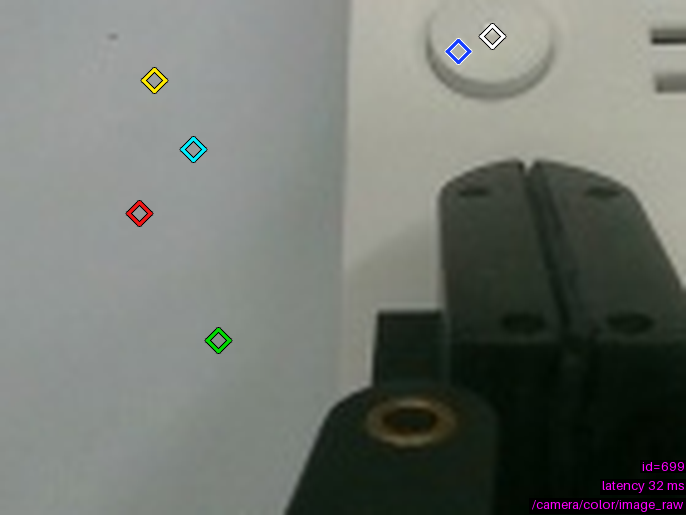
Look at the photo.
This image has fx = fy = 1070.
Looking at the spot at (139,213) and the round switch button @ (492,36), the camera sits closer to the round switch button @ (492,36).
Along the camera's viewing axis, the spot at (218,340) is 15.3 centimetres out.
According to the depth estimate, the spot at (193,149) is 16.7 centimetres from the camera.
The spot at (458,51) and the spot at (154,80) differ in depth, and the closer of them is the spot at (458,51).
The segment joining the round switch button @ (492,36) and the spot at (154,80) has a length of 6.5 centimetres.
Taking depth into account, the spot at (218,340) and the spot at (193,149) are 3.2 centimetres apart.
